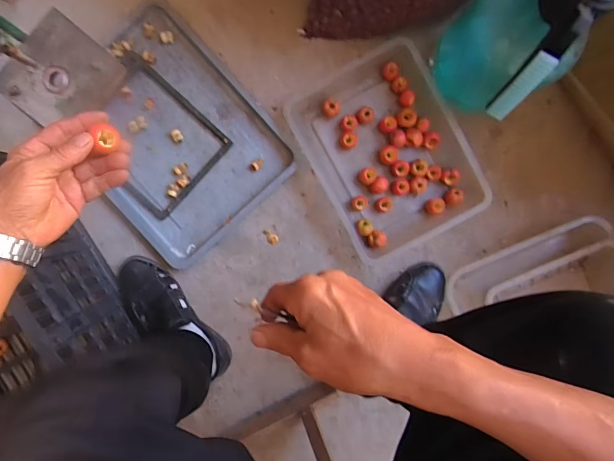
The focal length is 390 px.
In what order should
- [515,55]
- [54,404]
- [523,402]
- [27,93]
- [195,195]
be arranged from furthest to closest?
1. [195,195]
2. [515,55]
3. [27,93]
4. [54,404]
5. [523,402]

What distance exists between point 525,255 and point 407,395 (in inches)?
23.08

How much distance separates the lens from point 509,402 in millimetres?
220

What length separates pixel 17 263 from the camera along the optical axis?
0.305m

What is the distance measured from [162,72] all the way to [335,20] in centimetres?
30.9

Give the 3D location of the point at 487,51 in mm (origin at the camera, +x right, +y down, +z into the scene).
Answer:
(249, -252, 577)

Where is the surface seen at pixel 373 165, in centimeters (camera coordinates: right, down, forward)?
(11.6, -11.6, 71.1)

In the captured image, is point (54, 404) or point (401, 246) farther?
point (401, 246)

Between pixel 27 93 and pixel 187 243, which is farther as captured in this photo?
pixel 187 243

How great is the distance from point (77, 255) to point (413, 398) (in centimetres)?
62.7

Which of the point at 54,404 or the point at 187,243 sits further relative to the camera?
the point at 187,243

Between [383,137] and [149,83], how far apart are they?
0.429 meters

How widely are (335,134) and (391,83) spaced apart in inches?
5.03

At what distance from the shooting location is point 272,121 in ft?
2.241

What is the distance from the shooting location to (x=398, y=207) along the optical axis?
0.730m

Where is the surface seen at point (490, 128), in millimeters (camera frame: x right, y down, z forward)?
(319, -180, 726)

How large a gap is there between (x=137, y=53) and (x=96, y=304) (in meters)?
0.438

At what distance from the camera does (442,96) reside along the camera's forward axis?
687 mm

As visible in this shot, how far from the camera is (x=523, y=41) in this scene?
1.745 feet

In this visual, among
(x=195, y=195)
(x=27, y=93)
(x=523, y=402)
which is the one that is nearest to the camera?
(x=523, y=402)

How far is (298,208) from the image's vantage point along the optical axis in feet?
2.341

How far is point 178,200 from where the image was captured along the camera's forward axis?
684 mm

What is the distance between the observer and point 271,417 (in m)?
0.726
